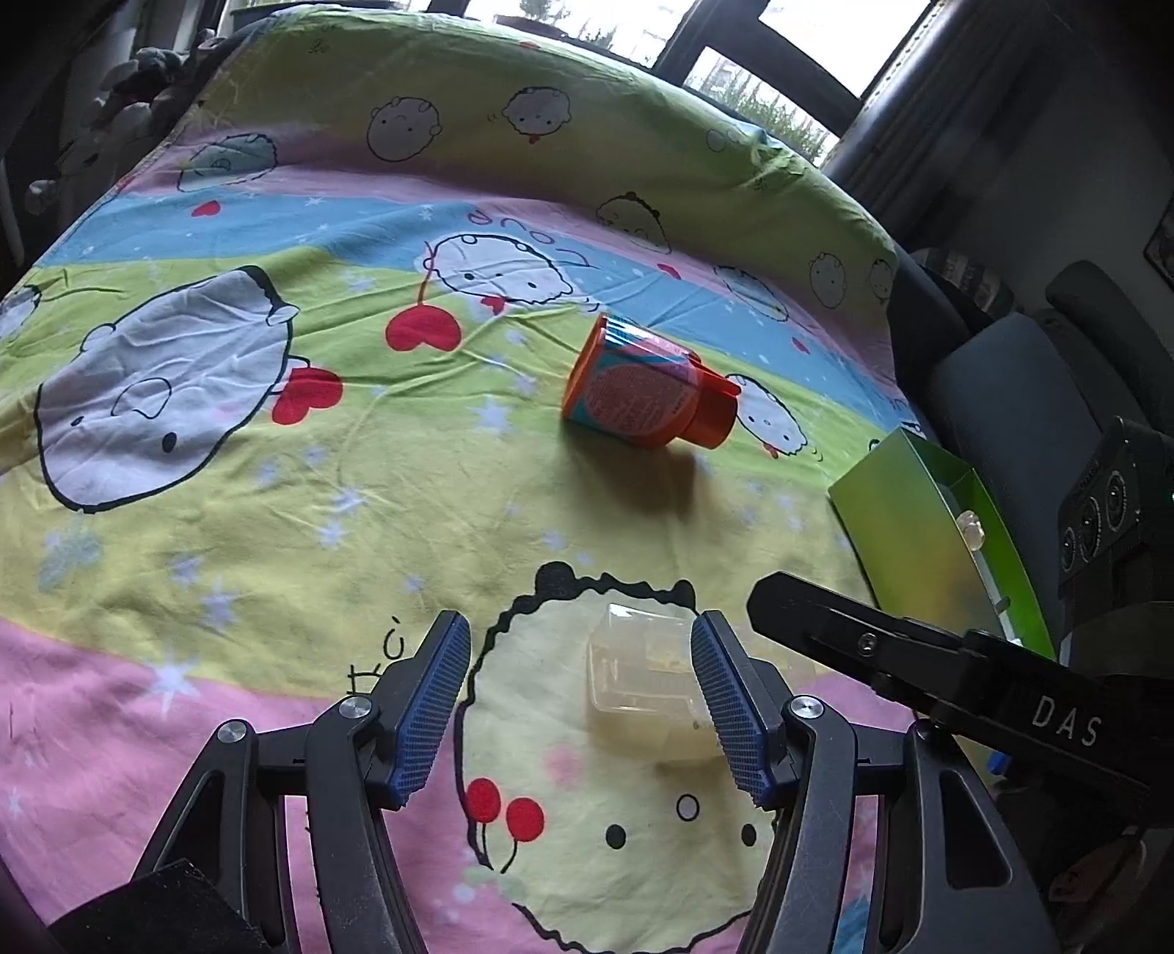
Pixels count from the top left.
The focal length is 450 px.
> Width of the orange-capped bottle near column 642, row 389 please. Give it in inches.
2.1 inches.
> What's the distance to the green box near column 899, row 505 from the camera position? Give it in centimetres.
22.9 centimetres.
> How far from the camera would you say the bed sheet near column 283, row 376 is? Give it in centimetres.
16.9 centimetres.
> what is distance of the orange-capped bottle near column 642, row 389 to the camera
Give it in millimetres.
198 millimetres.
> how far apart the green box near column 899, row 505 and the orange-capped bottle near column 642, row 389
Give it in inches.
7.0 inches.
